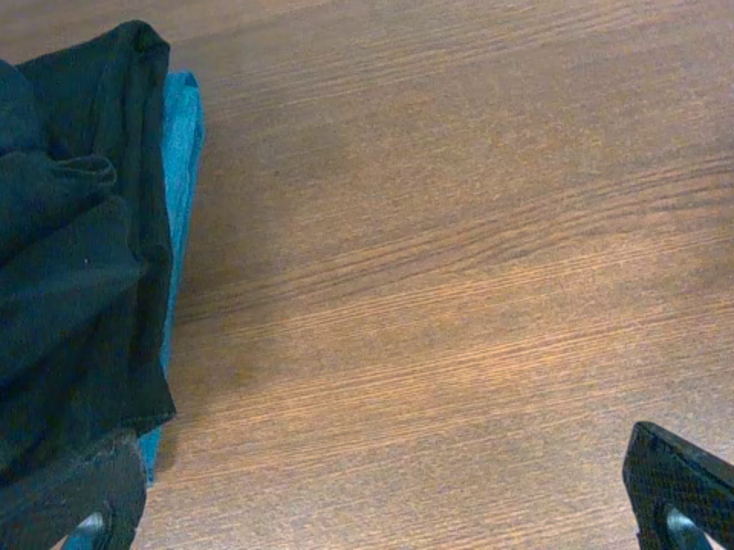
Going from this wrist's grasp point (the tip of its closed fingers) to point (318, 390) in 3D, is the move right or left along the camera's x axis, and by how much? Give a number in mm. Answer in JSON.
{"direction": "left", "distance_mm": 34}

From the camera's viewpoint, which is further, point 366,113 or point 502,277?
point 366,113

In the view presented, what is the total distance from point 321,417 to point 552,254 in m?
0.188

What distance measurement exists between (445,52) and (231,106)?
0.597 feet

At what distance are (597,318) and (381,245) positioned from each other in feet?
0.497

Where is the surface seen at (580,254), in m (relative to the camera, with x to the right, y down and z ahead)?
(0.144, -0.014, 0.328)

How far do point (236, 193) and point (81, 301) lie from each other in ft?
0.579

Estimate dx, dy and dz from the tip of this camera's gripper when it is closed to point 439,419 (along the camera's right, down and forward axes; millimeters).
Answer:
(42, 56, 213)

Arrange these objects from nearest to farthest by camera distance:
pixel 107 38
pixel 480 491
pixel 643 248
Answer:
pixel 480 491 < pixel 643 248 < pixel 107 38

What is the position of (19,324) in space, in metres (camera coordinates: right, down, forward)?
(-0.153, 0.022, 0.224)

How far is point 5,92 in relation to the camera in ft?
1.005

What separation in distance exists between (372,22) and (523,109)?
156mm

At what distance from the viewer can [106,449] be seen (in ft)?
0.280

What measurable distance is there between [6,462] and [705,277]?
0.400m

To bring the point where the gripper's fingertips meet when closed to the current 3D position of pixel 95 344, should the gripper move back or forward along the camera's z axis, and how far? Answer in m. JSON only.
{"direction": "forward", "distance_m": 0.161}

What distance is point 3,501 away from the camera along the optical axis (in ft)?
0.222

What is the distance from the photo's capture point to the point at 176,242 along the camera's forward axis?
36.1cm

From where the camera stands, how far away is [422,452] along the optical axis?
0.303m

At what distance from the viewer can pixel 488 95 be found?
381 mm

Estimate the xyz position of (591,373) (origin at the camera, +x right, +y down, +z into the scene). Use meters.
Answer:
(0.140, 0.061, 0.302)

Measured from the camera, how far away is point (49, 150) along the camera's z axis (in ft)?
1.015

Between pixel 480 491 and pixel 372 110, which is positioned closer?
pixel 480 491

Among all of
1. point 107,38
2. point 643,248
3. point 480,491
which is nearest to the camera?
point 480,491

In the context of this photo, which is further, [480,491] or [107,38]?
[107,38]

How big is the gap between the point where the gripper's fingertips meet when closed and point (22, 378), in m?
0.216

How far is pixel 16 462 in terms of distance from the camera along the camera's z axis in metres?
0.237

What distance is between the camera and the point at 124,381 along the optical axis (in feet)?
0.873
